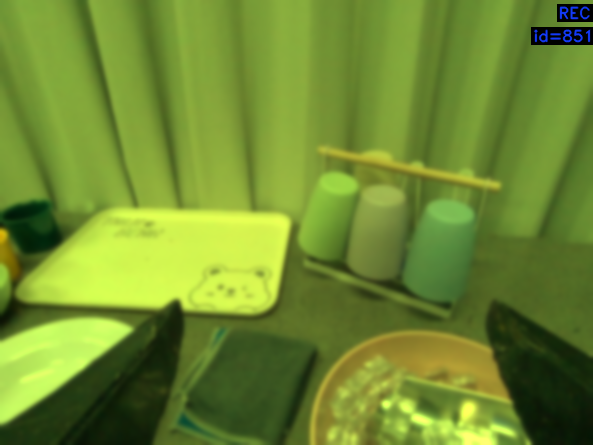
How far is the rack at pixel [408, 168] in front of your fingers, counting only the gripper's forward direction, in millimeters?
403 millimeters
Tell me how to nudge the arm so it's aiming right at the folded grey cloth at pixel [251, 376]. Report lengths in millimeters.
left 57 millimeters and down 267 millimeters
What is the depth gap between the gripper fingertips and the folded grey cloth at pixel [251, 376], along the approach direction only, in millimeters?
186 millimeters
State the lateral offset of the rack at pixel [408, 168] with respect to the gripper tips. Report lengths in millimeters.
right 144 millimeters
